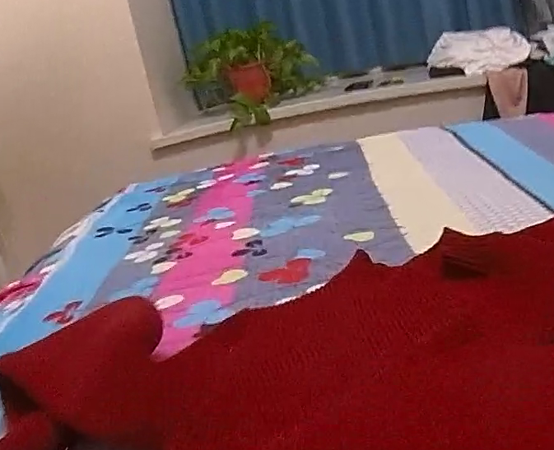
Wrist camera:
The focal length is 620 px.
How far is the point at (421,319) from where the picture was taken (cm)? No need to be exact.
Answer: 46 centimeters
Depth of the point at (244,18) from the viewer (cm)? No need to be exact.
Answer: 238 centimeters
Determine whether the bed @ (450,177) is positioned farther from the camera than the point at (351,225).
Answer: Yes
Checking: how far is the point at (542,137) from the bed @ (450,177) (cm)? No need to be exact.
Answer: 33 centimeters
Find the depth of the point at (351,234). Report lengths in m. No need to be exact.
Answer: 0.79 meters
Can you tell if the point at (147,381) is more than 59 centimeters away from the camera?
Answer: No
